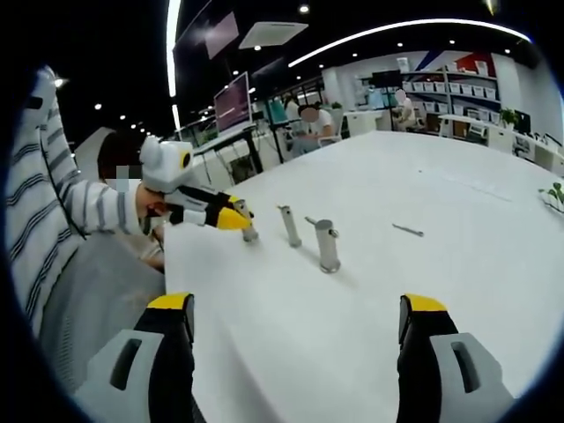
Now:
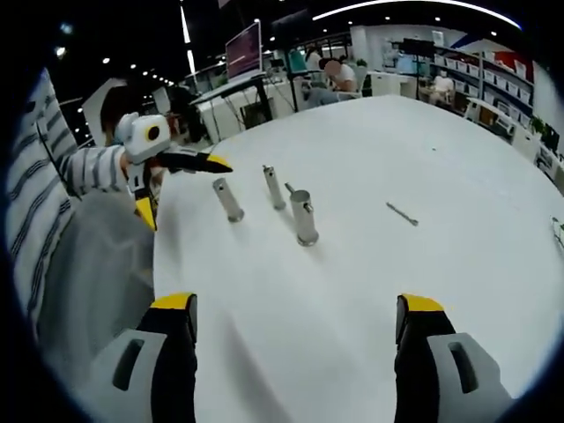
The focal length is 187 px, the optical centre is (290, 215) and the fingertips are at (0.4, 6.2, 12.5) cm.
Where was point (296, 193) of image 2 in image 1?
[319, 223]
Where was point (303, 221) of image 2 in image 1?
[327, 249]
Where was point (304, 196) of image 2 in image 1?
[327, 225]
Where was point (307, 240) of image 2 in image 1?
[330, 267]
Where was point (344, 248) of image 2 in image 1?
[364, 268]
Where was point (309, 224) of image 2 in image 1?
[332, 251]
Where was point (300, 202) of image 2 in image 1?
[325, 229]
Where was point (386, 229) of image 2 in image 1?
[397, 245]
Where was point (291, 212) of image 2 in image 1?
[313, 243]
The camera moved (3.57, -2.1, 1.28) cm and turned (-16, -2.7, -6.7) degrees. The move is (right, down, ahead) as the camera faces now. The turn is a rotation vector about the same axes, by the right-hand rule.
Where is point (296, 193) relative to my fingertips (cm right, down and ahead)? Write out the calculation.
Same point in image 1: (319, 223)
Lens distortion: small
Corrected for the turn = (319, 223) rotated by (16, 2.7, 6.7) degrees = (331, 174)
Disparity in x = 331 − 296 = 35 px
Pixels from centre = 331 − 290 = 41 px
Depth = (focal length × move right − pixels from centre × move ahead) ÷ disparity = (187 × 3.57 − 41 × 1.28) ÷ 35 = (667.59 − 52.48) ÷ 35 = 615.11 ÷ 35 = 17.6 cm
Right of the camera = (x − centre x) × depth ÷ focal length = (296 − 290) × 17.6 ÷ 187 = 0.6 cm
Down from the camera = (y − centre y) × depth ÷ focal length = (193 − 215) × 17.6 ÷ 187 = -2.1 cm
From the fingertips = (right, down, depth) − fingertips = (0.6, -2.1, 17.6) − (0.4, 6.2, 12.5) = (0.2, -8.3, 5.1) cm
Between the fingers? no
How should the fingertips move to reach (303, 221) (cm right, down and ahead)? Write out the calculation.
Same point in image 1: (327, 249)
Lens distortion: small
Corrected for the turn = (327, 249) rotated by (16, 2.7, 6.7) degrees = (335, 201)
Disparity in x = 335 − 303 = 32 px
Pixels from centre = 335 − 290 = 45 px
Depth = (focal length × move right − pixels from centre × move ahead) ÷ disparity = (187 × 3.57 − 45 × 1.28) ÷ 32 = (667.59 − 57.6) ÷ 32 = 609.99 ÷ 32 = 19.1 cm
Right of the camera = (x − centre x) × depth ÷ focal length = (303 − 290) × 19.1 ÷ 187 = 1.3 cm
Down from the camera = (y − centre y) × depth ÷ focal length = (221 − 215) × 19.1 ÷ 187 = 0.6 cm
From the fingertips = (right, down, depth) − fingertips = (1.3, 0.6, 19.1) − (0.4, 6.2, 12.5) = (0.9, -5.6, 6.6) cm
Between the fingers? no
